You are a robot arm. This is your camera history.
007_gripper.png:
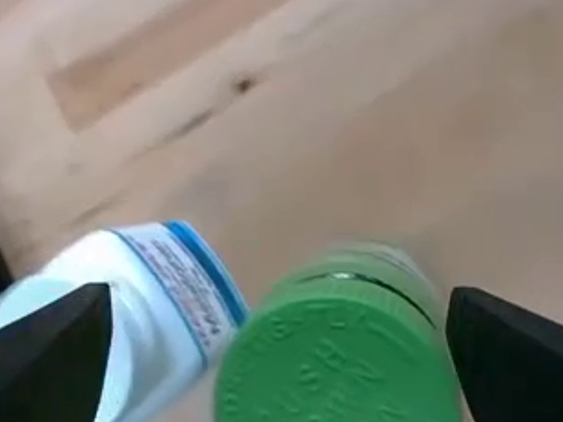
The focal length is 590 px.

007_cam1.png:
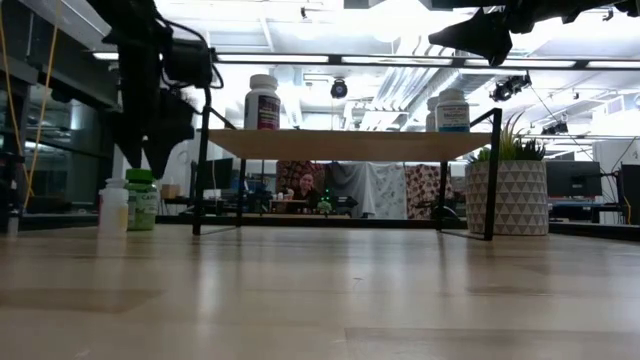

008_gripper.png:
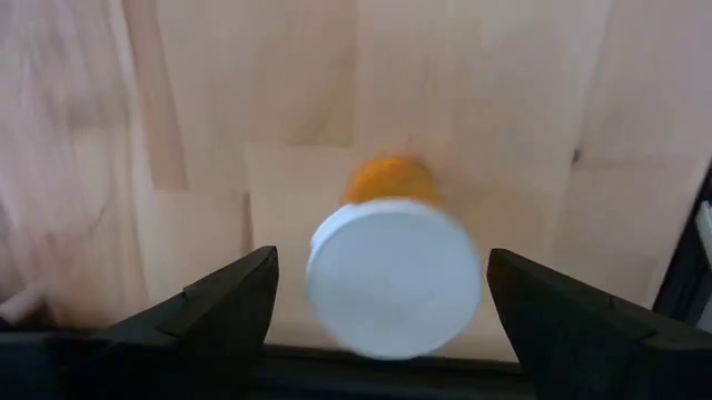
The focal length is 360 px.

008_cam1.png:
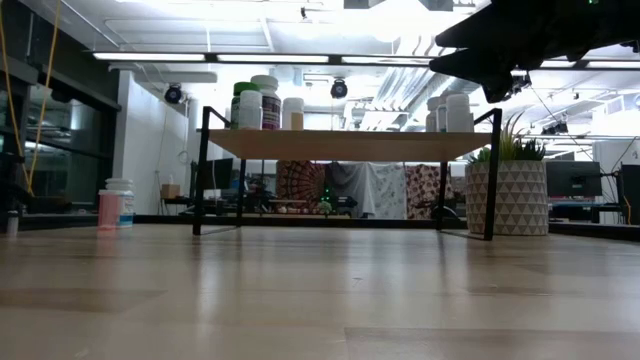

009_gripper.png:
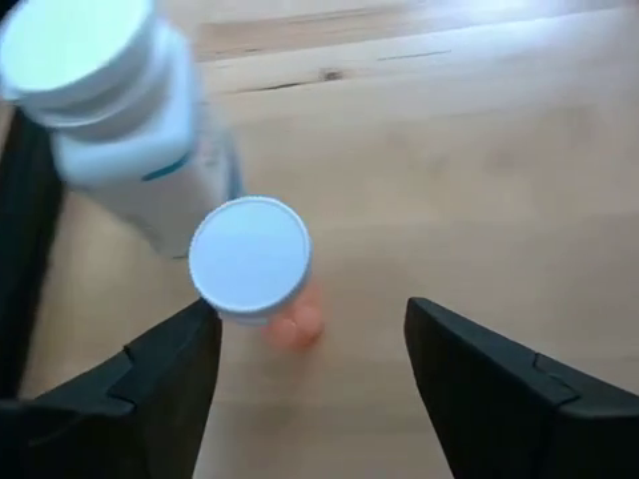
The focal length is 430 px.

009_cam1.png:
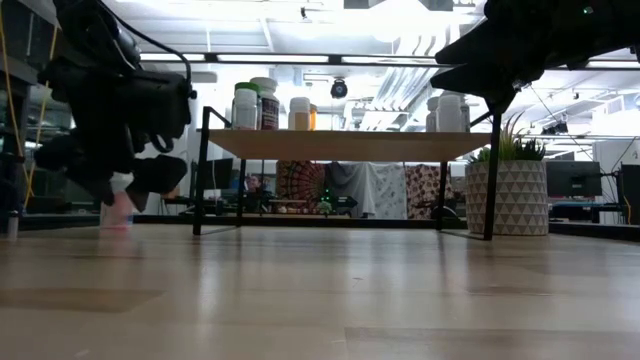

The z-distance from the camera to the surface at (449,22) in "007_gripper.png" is 19.0cm.
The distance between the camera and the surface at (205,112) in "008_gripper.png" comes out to 14.8cm.
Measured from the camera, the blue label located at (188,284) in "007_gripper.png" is 16.8cm away.
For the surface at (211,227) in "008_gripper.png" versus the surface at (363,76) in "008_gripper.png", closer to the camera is the surface at (363,76) in "008_gripper.png".
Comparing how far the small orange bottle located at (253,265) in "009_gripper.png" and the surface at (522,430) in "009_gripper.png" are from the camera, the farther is the small orange bottle located at (253,265) in "009_gripper.png".
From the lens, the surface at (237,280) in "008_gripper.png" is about 8.0cm away.
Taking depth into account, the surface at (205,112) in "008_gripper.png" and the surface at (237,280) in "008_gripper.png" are 9.5cm apart.
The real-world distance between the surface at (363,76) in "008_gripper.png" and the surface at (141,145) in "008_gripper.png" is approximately 10.0cm.
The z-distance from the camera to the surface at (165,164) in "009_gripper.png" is 10.9cm.
